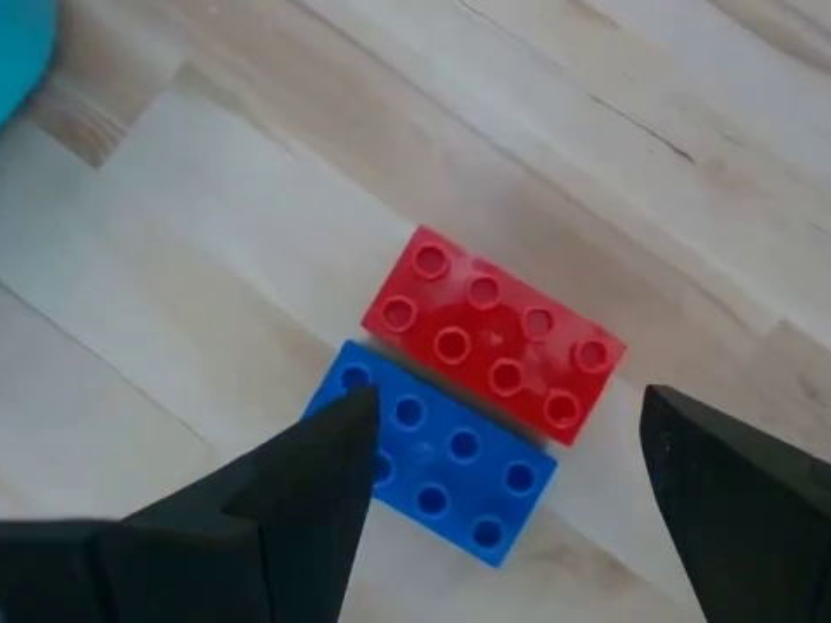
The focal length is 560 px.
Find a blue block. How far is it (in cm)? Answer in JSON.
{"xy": [450, 466], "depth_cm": 14.1}
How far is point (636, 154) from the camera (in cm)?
16.9
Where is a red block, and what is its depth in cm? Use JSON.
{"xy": [494, 353], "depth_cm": 14.4}
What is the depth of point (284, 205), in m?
0.168
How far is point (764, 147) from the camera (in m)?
0.170
